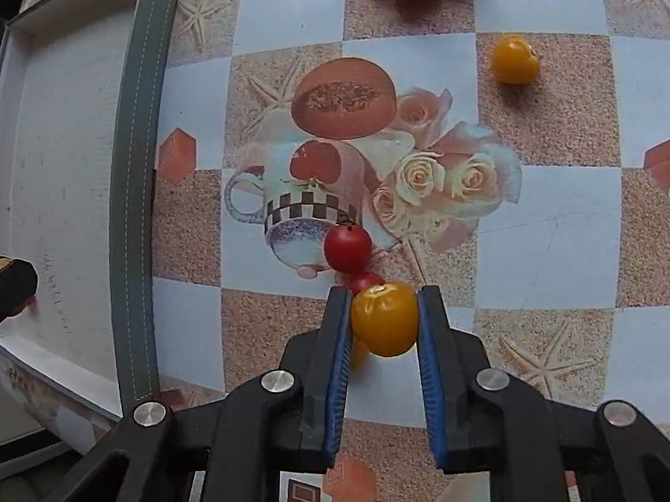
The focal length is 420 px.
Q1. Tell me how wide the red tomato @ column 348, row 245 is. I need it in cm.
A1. About 2.1 centimeters

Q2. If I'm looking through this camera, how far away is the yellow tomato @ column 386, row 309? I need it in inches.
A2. About 4.2 inches

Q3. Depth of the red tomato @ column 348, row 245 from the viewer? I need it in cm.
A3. About 17.8 centimeters

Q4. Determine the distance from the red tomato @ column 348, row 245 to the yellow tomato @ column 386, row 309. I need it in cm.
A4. About 7.4 centimeters

